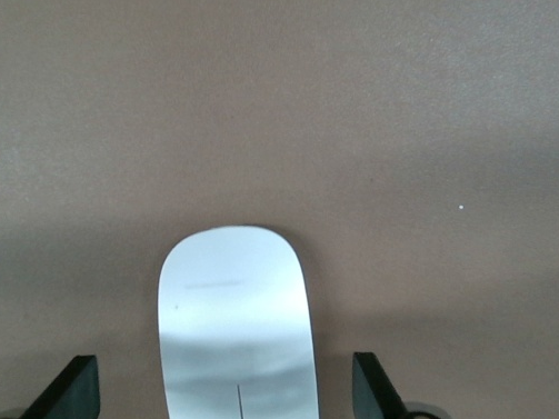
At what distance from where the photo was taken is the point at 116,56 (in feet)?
0.540

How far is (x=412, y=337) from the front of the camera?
177 millimetres

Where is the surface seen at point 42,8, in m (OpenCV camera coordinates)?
(-0.094, -0.080, 0.162)

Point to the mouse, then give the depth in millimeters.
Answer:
[233,318], 164 millimeters

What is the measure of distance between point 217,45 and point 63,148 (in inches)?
2.92

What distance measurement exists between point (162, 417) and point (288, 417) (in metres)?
0.054

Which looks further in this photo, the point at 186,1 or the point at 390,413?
the point at 186,1

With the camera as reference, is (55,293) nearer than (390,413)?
No

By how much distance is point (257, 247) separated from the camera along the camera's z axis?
0.165 m

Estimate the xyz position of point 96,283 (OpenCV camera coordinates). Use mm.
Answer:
(-76, 31, 173)

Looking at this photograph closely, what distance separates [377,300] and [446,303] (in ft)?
0.089

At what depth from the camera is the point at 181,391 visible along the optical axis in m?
0.167

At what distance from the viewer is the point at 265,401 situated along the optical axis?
16.7cm

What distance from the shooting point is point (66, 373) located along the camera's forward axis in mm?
132

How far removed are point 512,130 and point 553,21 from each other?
0.140ft

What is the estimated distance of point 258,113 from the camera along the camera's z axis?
0.549 ft

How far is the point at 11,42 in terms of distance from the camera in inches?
6.44
